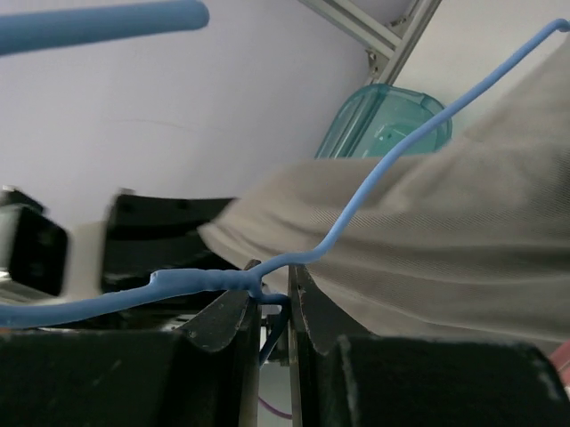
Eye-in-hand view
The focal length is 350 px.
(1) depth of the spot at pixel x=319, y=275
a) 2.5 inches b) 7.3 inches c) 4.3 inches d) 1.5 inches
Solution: b)
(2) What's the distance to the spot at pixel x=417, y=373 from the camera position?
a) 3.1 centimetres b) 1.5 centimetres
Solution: a)
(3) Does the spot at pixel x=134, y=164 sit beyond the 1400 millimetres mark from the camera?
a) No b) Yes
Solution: a)
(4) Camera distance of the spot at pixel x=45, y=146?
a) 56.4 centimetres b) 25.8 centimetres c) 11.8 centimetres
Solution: a)
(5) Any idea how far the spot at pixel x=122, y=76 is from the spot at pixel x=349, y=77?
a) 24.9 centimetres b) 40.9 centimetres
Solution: b)
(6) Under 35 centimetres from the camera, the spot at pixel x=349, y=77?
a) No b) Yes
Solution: a)
